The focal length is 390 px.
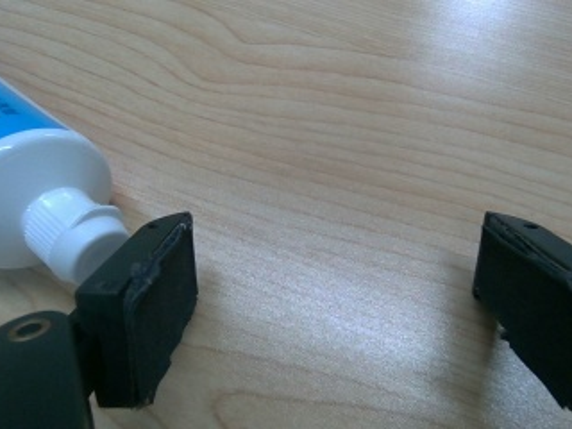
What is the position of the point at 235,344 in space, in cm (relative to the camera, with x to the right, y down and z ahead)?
(-1.3, 3.3, 10.0)

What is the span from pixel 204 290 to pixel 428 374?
0.201ft

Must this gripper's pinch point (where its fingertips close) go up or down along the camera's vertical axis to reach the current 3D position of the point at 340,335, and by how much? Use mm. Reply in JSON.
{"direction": "down", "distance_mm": 25}

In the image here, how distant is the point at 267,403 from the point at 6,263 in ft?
0.232

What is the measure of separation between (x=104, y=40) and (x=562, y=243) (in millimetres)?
172

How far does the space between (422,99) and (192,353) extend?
0.368ft

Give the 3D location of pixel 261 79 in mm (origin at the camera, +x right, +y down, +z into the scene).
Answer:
(-9, -50, 145)

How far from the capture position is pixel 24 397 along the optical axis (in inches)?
1.90

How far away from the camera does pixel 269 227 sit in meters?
0.115

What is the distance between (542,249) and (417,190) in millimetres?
52

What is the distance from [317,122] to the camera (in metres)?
0.134

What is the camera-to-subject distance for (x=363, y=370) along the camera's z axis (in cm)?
9.5

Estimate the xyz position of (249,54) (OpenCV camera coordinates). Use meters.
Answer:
(-0.014, -0.063, 0.152)

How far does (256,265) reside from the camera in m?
0.110

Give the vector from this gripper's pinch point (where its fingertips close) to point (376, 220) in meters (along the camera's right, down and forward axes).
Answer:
(0.014, -0.005, 0.003)

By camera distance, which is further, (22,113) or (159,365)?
(22,113)

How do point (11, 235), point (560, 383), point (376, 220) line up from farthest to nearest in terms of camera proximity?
point (376, 220)
point (11, 235)
point (560, 383)

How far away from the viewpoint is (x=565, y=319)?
0.062m

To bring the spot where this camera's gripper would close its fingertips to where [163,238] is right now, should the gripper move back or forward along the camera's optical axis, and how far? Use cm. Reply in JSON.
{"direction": "back", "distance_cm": 3.5}

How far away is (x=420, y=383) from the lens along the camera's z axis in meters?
0.093

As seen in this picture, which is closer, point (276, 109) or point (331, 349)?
point (331, 349)

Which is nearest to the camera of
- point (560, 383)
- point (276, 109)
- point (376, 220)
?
point (560, 383)

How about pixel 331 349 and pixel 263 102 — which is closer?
pixel 331 349

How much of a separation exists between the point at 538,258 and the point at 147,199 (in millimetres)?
104

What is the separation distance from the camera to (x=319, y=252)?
0.363 ft

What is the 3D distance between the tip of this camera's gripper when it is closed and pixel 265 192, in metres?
0.026

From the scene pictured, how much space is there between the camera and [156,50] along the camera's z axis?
0.510 ft
